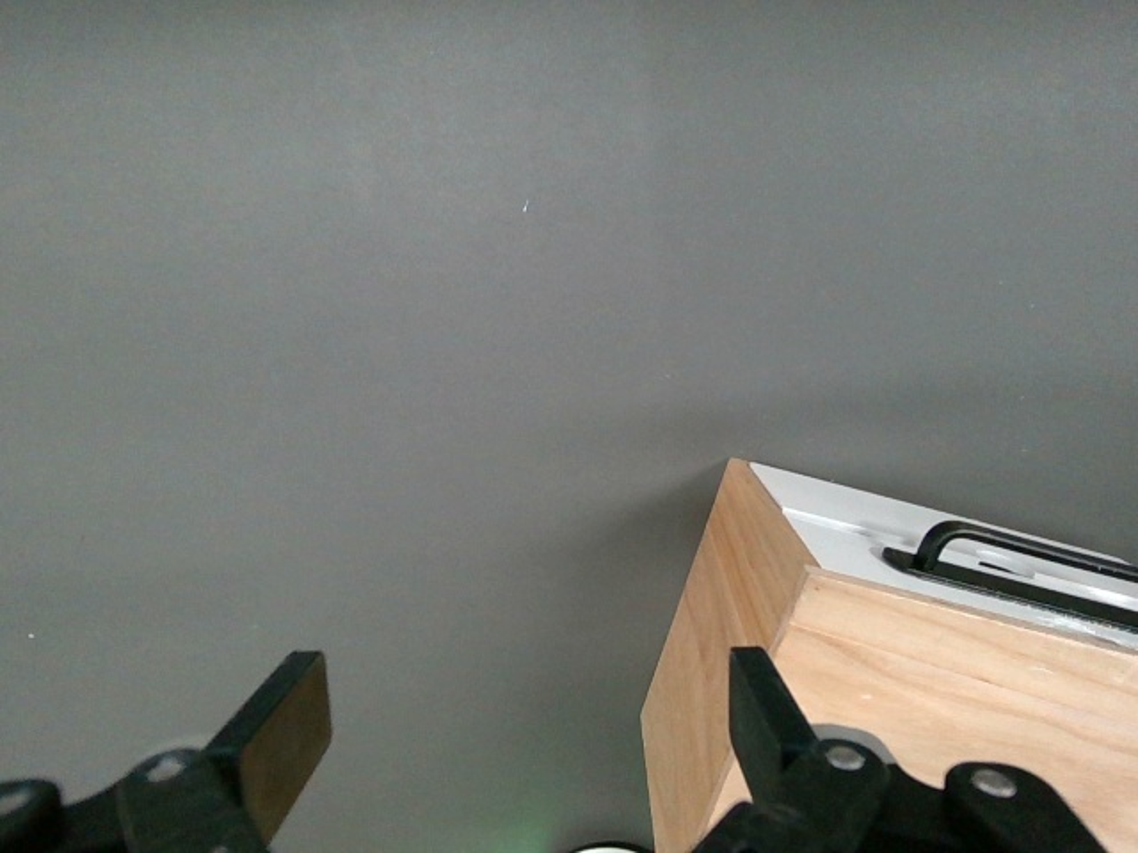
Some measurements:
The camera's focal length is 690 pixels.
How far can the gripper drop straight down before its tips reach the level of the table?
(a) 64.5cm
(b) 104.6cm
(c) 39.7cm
(c)
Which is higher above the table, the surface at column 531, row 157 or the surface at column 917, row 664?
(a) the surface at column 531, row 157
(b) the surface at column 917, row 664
(b)
